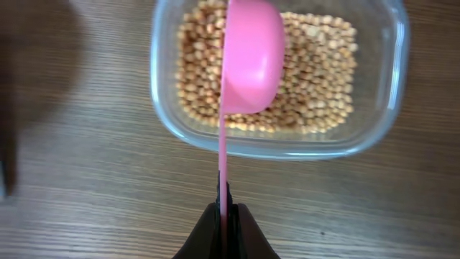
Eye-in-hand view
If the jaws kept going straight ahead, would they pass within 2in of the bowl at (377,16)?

Nope

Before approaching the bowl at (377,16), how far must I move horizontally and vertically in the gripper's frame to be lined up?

9.7cm to the right / 7.5cm up

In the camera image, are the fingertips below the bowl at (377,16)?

Yep

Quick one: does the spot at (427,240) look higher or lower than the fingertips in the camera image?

Lower

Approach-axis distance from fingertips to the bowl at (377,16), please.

Approx. 9.6cm

